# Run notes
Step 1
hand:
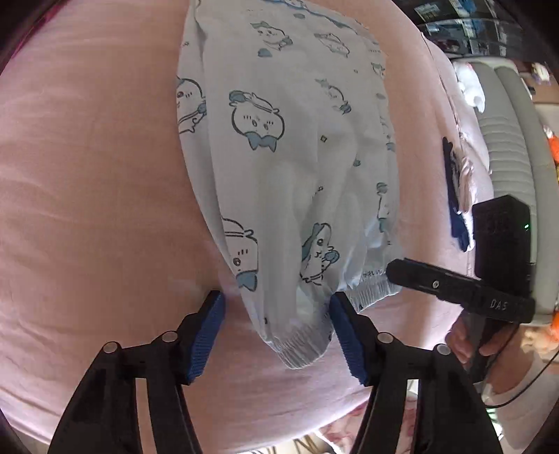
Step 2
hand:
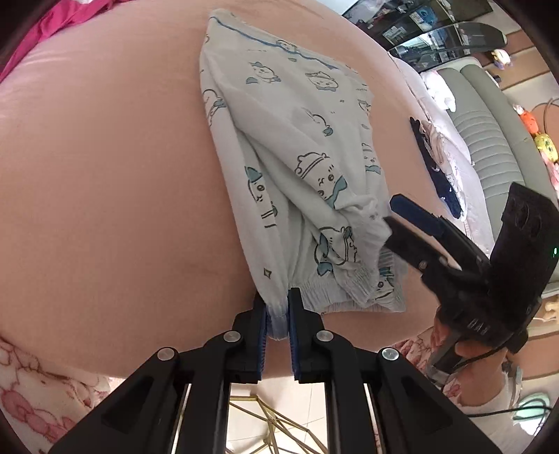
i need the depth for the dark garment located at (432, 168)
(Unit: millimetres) 364
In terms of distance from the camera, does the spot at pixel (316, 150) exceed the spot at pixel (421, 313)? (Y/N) N
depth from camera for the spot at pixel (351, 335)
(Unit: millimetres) 163
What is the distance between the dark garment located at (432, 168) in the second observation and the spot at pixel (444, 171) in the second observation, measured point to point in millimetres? 39
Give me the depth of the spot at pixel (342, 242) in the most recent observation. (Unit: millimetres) 144
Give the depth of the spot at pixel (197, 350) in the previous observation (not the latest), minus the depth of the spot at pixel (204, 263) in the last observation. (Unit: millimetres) -44
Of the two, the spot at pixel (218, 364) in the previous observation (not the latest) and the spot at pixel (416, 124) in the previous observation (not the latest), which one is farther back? spot at pixel (416, 124) in the previous observation (not the latest)
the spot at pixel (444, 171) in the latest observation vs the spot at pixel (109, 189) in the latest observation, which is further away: spot at pixel (444, 171) in the latest observation
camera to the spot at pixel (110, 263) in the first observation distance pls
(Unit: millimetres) 91
